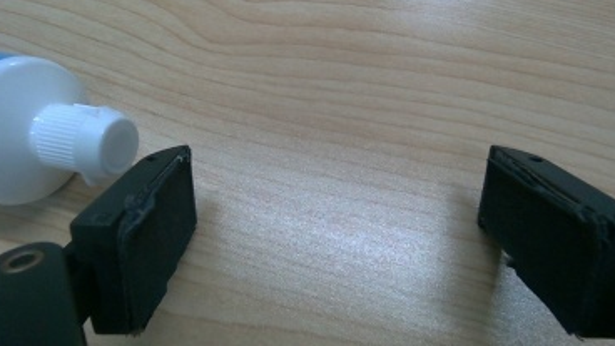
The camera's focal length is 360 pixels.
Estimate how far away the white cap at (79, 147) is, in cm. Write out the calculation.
True span ≈ 1.6 cm
Opposite edges: (69, 170), (98, 107)
Apparent span = √((98 − 69)² + (170 − 107)²) = 69 px
Distance from the camera = focal length × true span / apparent span = 360 × 1.6 / 69 = 8.3 cm
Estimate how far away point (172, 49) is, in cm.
13.5
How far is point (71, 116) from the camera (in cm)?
8.5
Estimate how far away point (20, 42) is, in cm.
13.8
